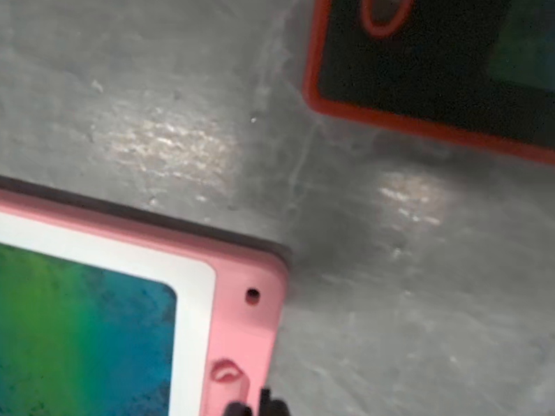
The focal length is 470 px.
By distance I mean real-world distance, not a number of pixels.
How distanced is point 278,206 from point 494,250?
4.5 centimetres

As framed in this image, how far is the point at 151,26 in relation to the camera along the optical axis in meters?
0.08

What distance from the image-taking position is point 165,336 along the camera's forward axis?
4.83 inches

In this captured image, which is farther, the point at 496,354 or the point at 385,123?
the point at 496,354

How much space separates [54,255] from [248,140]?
57mm

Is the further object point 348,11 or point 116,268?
point 116,268

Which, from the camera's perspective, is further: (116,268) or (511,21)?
(116,268)

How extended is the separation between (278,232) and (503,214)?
1.78 inches

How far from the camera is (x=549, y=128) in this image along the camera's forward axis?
85mm

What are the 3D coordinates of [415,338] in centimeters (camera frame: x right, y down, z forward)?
(3.2, 2.8, 11.8)

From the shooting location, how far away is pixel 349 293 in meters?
0.11

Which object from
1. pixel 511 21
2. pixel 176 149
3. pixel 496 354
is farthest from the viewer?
pixel 496 354

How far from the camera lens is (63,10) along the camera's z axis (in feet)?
0.27

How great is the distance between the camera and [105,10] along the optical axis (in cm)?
8.3

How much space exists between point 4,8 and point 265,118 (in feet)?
0.18

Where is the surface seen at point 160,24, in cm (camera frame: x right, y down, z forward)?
(-2.2, -3.2, 8.3)

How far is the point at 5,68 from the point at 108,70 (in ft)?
0.07

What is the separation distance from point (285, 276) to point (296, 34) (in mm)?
51

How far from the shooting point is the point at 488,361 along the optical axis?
4.72 inches

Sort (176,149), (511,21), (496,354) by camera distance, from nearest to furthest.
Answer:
(511,21)
(176,149)
(496,354)

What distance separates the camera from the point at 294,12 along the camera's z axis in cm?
8.1

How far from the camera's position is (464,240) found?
10.3 centimetres

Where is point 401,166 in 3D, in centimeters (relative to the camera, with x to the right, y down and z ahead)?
(2.4, -0.8, 9.5)
